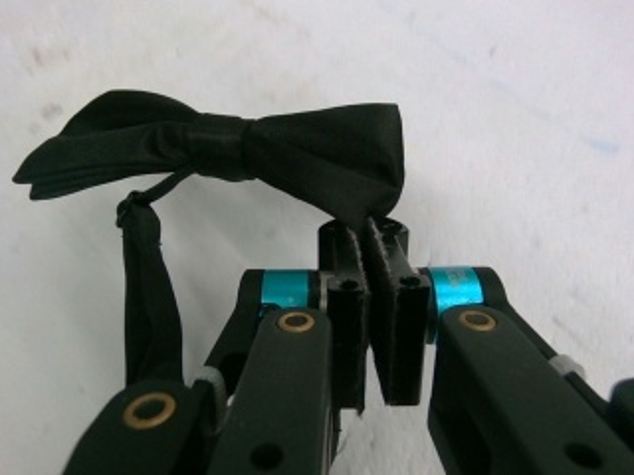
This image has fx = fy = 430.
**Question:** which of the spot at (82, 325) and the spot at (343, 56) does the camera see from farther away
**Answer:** the spot at (343, 56)

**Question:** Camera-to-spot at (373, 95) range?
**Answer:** around 176 mm

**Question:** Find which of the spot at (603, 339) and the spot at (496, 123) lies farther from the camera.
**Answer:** the spot at (496, 123)

